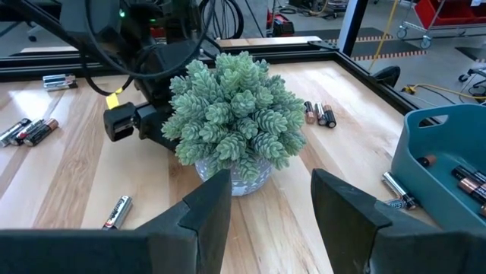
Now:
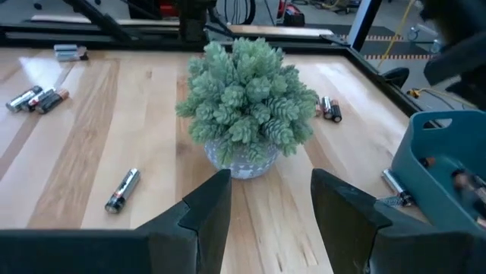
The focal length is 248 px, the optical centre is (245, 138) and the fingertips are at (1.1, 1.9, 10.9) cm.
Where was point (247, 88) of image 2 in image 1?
[231, 104]
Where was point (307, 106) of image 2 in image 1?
[295, 116]
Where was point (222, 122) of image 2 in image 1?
[209, 141]
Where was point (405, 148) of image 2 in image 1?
[402, 148]
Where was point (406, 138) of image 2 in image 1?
[403, 139]
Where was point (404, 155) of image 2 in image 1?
[402, 156]
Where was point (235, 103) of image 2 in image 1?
[221, 120]
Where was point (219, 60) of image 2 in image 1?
[201, 78]
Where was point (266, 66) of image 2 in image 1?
[249, 79]
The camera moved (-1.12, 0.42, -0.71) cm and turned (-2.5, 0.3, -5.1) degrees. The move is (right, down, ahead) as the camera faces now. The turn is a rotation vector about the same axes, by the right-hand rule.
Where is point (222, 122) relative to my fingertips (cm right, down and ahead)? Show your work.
Same point in image 1: (209, 141)
Lens distortion: small
With the camera's turn undone = (209, 141) rotated by (2.5, -0.3, 5.1) degrees = (208, 127)
Disparity in x = 208 - 222 = -14 px
Pixels from centre = 208 - 245 = -37 px
Depth = (focal length · move right - pixels from centre · move ahead) / disparity = (248 · (-1.12) - (-37) · (-0.71)) / (-14) = (-277.76 - 26.27) / (-14) = -304.03 / (-14) = 21.7 cm
Right of the camera = (x - centre x) · depth / focal length = (222 - 245) · 21.7 / 248 = -2.0 cm
Down from the camera = (y - centre y) · depth / focal length = (122 - 138) · 21.7 / 248 = -1.4 cm
From the fingertips = (right, down, depth) - fingertips = (-2.0, -1.4, 21.7) - (1.1, 1.9, 10.9) = (-3.1, -3.3, 10.8) cm
Between the fingers? no
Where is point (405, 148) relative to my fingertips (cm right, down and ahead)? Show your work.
Same point in image 1: (402, 148)
Lens distortion: small
With the camera's turn undone = (402, 148) rotated by (2.5, -0.3, 5.1) degrees = (399, 151)
Disparity in x = 399 - 405 = -6 px, too small to triangulate
Depth ≈ 29.6 cm
Right of the camera = (x - centre x) · depth / focal length = (405 - 245) · 29.6 / 248 = 19.1 cm
Down from the camera = (y - centre y) · depth / focal length = (148 - 138) · 29.6 / 248 = 1.2 cm
From the fingertips = (right, down, depth) - fingertips = (19.1, 1.2, 29.6) - (1.1, 1.9, 10.9) = (18.0, -0.7, 18.7) cm
Between the fingers? no
